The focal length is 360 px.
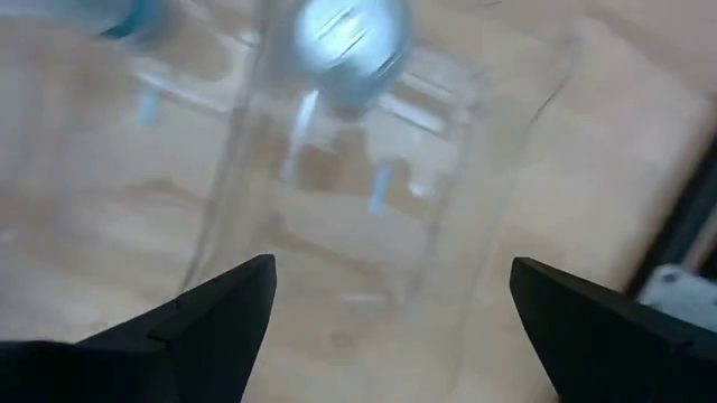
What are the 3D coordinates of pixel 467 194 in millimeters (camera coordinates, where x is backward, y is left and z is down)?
(-317, -94, -8)

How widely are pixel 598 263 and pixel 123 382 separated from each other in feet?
1.270

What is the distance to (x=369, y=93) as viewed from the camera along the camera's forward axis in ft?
0.648

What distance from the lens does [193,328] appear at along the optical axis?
64mm

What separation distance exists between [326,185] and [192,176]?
0.369ft

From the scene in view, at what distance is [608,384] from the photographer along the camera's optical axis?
70 mm

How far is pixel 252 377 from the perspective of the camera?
340 mm

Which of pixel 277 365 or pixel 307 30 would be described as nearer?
pixel 307 30

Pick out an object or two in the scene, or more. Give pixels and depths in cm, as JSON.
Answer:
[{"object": "can", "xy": [344, 35], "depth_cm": 17.0}]

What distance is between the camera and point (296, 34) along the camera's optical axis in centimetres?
17.0

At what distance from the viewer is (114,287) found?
1.037ft

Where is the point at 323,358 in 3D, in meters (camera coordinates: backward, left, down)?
(-0.340, 0.035, 0.146)

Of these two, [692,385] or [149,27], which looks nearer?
[692,385]

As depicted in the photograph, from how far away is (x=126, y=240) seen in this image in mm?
309

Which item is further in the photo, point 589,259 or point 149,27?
point 589,259

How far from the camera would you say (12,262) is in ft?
1.007

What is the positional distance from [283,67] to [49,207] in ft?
0.751

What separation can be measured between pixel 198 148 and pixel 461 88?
222 mm
